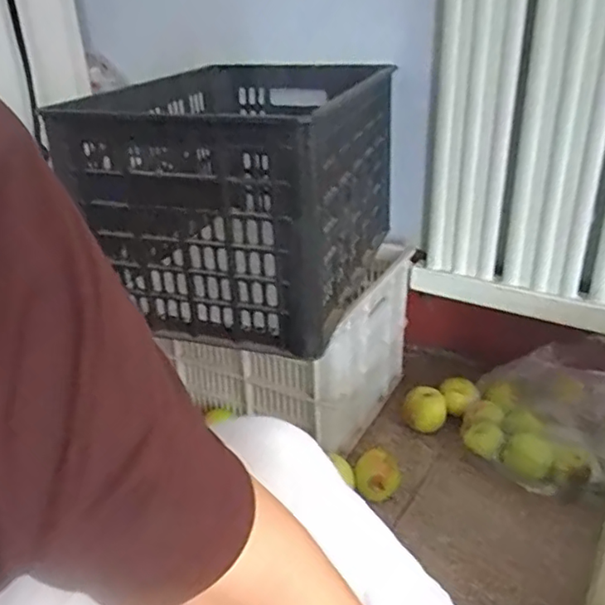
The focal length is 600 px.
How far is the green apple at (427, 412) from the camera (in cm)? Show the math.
Edges: (424, 385), (424, 434)
Actual span ≈ 8.3 cm
Apparent span = 434 − 385 = 49 px
Distance from the camera = focal length × actual span ÷ apparent span = 600 × 8.3 ÷ 49 = 101.6 cm
